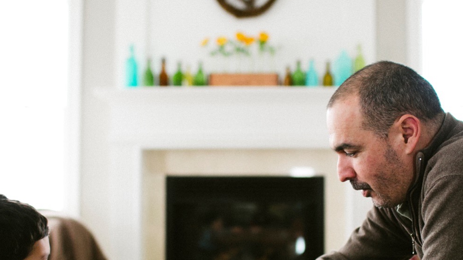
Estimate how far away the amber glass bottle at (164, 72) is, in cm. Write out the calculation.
Edge pixels: (164, 58), (164, 86)
Physical size: about 21.5 cm
Apparent size = 86 - 58 = 28 px
Focal length: about 480 px
Depth = focal length * physical size / apparent size = 480 * 21.5 / 28 = 368.6 cm
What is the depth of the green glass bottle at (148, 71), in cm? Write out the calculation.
Edge pixels: (149, 58), (149, 86)
Physical size: about 20.9 cm
Apparent size = 86 - 58 = 28 px
Depth = focal length * physical size / apparent size = 480 * 20.9 / 28 = 358.3 cm
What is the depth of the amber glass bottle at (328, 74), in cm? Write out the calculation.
Edge pixels: (328, 61), (328, 86)
Physical size: about 18.4 cm
Apparent size = 86 - 61 = 25 px
Depth = focal length * physical size / apparent size = 480 * 18.4 / 25 = 353.3 cm
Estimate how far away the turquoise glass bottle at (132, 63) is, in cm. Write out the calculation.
Edge pixels: (130, 45), (132, 86)
Physical size: about 31.3 cm
Apparent size = sqrt((132 - 130)^2 + (86 - 45)^2) = 41 px
Depth = focal length * physical size / apparent size = 480 * 31.3 / 41 = 366.4 cm
